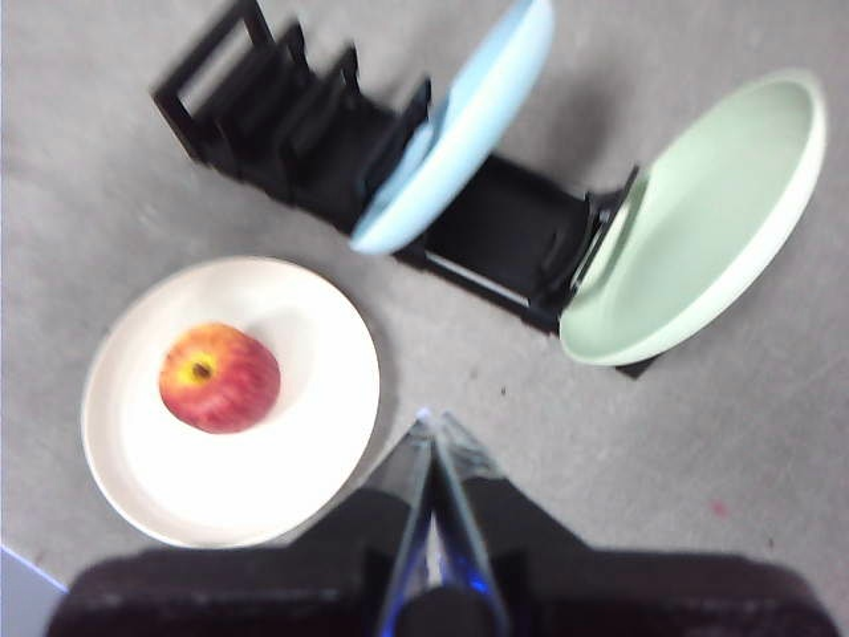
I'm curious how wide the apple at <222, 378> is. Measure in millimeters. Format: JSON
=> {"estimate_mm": 72}
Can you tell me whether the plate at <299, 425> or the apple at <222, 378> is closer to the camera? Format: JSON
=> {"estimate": "apple"}
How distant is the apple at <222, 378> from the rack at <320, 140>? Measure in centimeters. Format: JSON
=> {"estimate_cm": 22.3}
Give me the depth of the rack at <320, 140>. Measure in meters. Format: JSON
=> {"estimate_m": 0.489}
